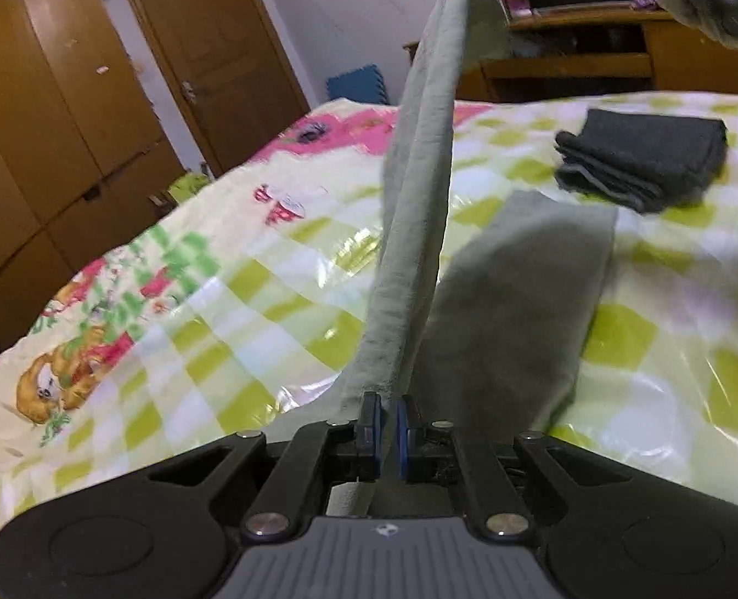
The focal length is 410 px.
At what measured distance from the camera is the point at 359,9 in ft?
6.542

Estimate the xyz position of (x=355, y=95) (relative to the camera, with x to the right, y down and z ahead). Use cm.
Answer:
(-10.4, -138.2, 253.8)

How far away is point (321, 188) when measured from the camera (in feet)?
2.348

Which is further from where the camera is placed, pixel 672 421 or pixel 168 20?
pixel 168 20

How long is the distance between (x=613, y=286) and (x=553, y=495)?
0.912ft

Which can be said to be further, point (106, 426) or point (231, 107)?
point (231, 107)

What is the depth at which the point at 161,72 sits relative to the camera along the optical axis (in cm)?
210.0

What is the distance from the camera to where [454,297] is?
0.350m

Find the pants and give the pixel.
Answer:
(416, 190)

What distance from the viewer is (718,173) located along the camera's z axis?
34.8 cm

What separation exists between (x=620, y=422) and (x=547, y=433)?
0.048 m

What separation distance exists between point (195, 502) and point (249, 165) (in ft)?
3.760

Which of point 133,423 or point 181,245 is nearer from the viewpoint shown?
point 133,423

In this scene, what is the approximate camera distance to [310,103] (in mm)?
2922

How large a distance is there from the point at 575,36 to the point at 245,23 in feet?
7.489

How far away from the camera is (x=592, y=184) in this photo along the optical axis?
0.416 m

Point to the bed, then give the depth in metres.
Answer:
(684,322), 0.228 metres

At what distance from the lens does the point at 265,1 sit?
230.8cm

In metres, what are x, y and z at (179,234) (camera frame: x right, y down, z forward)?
(-0.446, -0.152, 0.885)
